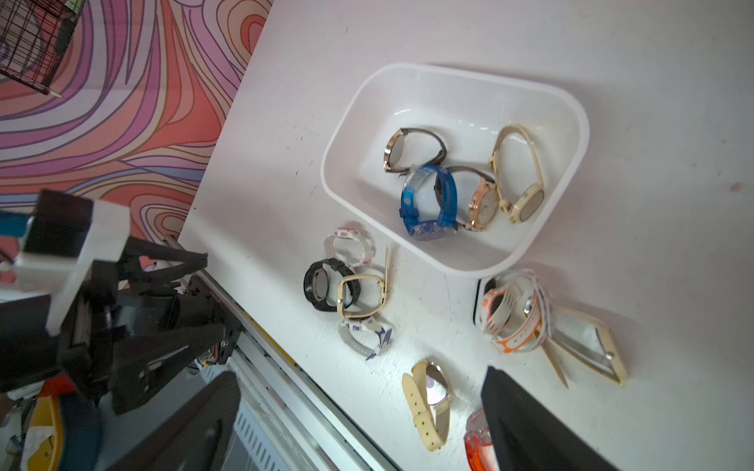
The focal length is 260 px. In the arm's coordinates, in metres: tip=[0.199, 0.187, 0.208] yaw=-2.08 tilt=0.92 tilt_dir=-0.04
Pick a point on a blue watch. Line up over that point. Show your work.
Blue watch: at (422, 229)
Where the gripper would land: (472, 351)
Error right in the image ≈ -0.031 m
Error up in the image ≈ 0.112 m
Image right, in the arm's axes = (cos(yaw), sin(yaw)) = (cos(-2.08), sin(-2.08)) = (-0.487, -0.873)
Image up, in the arm's axes = (-sin(yaw), cos(yaw)) = (0.873, -0.487)
Move = error right × image right + error up × image up = -0.031 × (-0.487, -0.873) + 0.112 × (0.873, -0.487) = (0.113, -0.027) m
Goal = tip + move = (0.199, 0.187) + (0.113, -0.027) = (0.312, 0.160) m
Length of the move = √(0.113² + (-0.027)²) = 0.116 m
Lined up before the move (within 0.02 m)? 0.116 ≥ 0.02, so no
